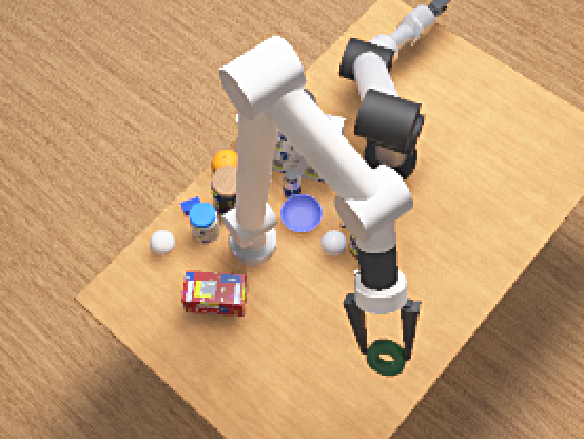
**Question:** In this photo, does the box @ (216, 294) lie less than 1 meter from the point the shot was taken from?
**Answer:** No

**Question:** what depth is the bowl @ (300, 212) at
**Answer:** 1.80 meters

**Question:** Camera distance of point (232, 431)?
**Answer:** 1.59 meters

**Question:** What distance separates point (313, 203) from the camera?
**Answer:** 1.79 meters

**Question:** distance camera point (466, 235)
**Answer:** 1.77 meters

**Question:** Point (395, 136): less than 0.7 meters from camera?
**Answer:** No

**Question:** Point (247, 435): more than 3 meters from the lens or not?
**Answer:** No

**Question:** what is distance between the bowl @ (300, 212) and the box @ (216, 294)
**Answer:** 0.30 meters

